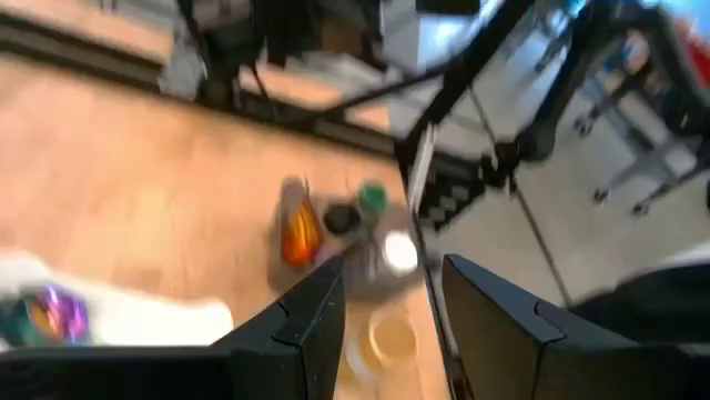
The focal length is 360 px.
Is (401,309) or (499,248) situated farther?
(499,248)

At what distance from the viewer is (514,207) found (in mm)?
2515

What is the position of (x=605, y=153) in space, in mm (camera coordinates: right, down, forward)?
(2711, -548, 3904)

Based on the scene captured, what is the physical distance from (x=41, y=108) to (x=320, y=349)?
57.8cm

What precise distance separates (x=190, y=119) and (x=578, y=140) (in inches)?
169.79

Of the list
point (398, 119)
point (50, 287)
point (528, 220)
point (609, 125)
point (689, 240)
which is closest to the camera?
point (50, 287)

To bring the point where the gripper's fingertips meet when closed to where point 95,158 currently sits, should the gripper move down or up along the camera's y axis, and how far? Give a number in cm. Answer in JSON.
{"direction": "up", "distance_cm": 7.7}

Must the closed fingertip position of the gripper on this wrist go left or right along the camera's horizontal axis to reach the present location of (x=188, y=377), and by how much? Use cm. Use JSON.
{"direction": "left", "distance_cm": 2.7}

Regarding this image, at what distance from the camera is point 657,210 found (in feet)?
11.688

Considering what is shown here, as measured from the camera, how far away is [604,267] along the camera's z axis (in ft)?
8.404

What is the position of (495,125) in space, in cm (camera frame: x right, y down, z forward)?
(123.7, -70.9, 322.5)

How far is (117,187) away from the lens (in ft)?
1.453

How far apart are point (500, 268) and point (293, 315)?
7.144 feet

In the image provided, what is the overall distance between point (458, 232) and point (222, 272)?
1786 mm

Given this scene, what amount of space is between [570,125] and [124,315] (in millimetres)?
4667

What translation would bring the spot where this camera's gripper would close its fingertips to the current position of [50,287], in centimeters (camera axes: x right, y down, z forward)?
(-28.9, 5.6, 21.3)

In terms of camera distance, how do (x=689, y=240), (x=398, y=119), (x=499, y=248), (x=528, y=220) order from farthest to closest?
(x=689, y=240) > (x=528, y=220) > (x=499, y=248) > (x=398, y=119)

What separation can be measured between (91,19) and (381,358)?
0.687 metres

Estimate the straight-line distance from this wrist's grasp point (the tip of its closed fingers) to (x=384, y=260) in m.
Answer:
0.326

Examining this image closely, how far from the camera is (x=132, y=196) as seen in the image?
0.446 m

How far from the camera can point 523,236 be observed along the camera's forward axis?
2356mm

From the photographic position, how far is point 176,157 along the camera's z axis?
1.670 feet

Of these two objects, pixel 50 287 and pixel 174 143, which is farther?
pixel 174 143

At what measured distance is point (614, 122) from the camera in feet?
12.037

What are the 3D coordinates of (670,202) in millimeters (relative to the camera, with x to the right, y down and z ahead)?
(3389, -13, 3853)

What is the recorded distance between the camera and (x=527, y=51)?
5.182 metres

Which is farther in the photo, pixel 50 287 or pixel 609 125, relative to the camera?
pixel 609 125
